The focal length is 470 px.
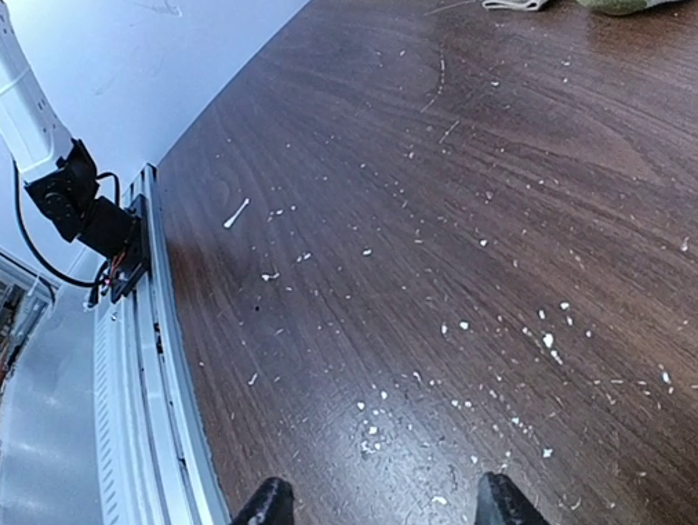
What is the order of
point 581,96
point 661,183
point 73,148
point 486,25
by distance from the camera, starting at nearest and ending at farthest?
point 661,183
point 581,96
point 486,25
point 73,148

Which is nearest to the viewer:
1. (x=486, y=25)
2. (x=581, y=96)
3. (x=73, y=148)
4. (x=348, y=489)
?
(x=348, y=489)

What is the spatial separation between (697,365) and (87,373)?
527 millimetres

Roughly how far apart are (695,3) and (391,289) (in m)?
0.246

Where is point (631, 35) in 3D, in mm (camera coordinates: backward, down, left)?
(-212, -130, -160)

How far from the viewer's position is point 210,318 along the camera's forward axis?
1.109ft

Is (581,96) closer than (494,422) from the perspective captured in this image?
No

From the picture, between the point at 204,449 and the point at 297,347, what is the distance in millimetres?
92

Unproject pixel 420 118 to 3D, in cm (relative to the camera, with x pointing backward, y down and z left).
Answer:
(-29.6, -9.5, -4.6)

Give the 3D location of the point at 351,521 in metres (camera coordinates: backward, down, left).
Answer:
(-0.182, 0.112, 0.000)

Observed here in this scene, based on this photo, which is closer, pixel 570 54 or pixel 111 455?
pixel 570 54

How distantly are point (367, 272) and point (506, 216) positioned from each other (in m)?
0.081

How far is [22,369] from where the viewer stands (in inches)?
26.85

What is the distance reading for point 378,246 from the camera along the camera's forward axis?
0.851ft

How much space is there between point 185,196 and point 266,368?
0.307m

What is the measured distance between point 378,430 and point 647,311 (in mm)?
123

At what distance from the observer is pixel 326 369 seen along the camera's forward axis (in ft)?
0.778

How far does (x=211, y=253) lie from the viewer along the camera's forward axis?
391 mm

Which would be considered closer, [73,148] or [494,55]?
[494,55]

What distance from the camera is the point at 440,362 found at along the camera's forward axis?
7.76 inches

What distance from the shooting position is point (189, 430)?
286mm

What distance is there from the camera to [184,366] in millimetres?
329

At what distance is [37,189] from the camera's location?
428mm
